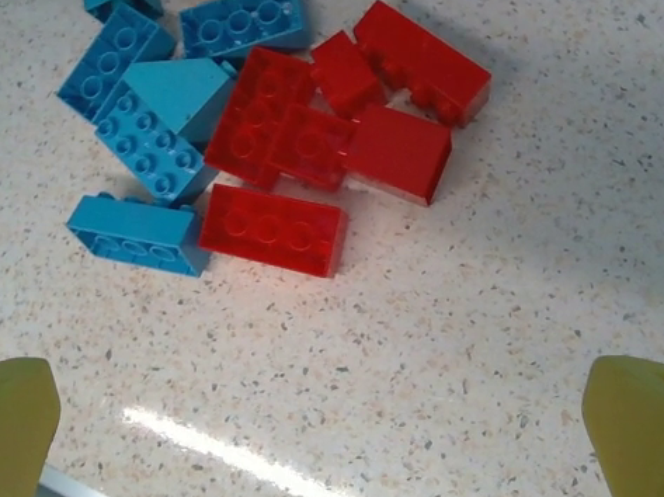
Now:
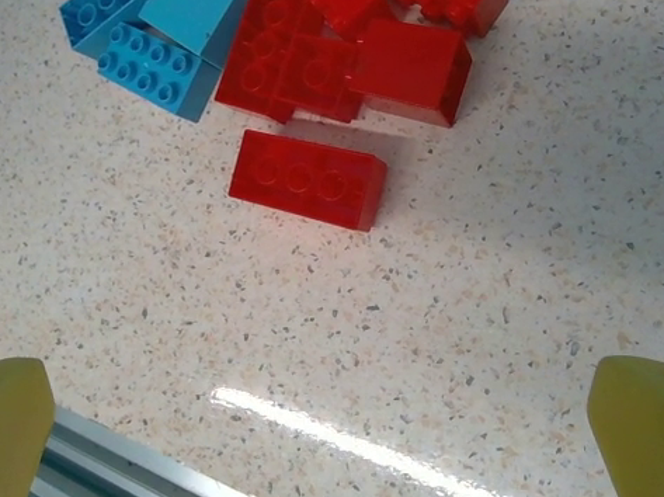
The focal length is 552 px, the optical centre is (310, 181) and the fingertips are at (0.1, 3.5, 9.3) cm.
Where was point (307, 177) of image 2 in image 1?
[276, 228]
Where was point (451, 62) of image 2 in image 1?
[439, 154]
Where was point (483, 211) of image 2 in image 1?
[452, 288]
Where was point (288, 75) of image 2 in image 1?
[280, 143]
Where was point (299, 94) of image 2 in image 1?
[290, 162]
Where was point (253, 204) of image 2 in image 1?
[225, 255]
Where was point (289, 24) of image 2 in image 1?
[285, 96]
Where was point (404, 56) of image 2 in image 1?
[397, 143]
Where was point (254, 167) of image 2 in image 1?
[224, 219]
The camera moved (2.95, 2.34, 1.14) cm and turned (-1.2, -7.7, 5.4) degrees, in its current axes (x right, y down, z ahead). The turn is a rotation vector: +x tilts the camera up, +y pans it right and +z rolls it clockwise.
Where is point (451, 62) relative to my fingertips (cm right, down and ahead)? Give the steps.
Same point in image 1: (439, 154)
Lens distortion: small
Without the rotation = (439, 154) rotated by (1.2, 7.7, -5.4) degrees = (517, 125)
Shift in x = 517 - 451 = 66 px
Pixels from centre = 517 - 310 = 207 px
Depth = (focal length · move right - pixels from centre · move ahead) / shift = (552 · 2.95 - 207 · 1.14) / 66 = (1628.4 - 235.98) / 66 = 1392.42 / 66 = 21.1 cm
Right of the camera = (x - centre x) · depth / focal length = (451 - 310) · 21.1 / 552 = 5.4 cm
Down from the camera = (y - centre y) · depth / focal length = (62 - 181) · 21.1 / 552 = -4.5 cm
From the fingertips = (right, down, depth) - fingertips = (5.4, -4.5, 21.1) - (0.1, 3.5, 9.3) = (5.3, -8.0, 11.8) cm
Between the fingers? no
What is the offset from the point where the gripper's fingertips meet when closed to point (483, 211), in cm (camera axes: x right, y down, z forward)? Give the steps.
Same point in image 1: (452, 288)
Lens distortion: small
Without the rotation = (452, 288) rotated by (1.2, 7.7, -5.4) degrees = (543, 263)
Shift in x = 543 - 483 = 60 px
Pixels from centre = 543 - 310 = 233 px
Depth = (focal length · move right - pixels from centre · move ahead) / shift = (552 · 2.95 - 233 · 1.14) / 60 = (1628.4 - 265.62) / 60 = 1362.78 / 60 = 22.7 cm
Right of the camera = (x - centre x) · depth / focal length = (483 - 310) · 22.7 / 552 = 7.1 cm
Down from the camera = (y - centre y) · depth / focal length = (211 - 181) · 22.7 / 552 = 1.2 cm
From the fingertips = (right, down, depth) - fingertips = (7.1, 1.2, 22.7) - (0.1, 3.5, 9.3) = (7.0, -2.3, 13.4) cm
Between the fingers? no
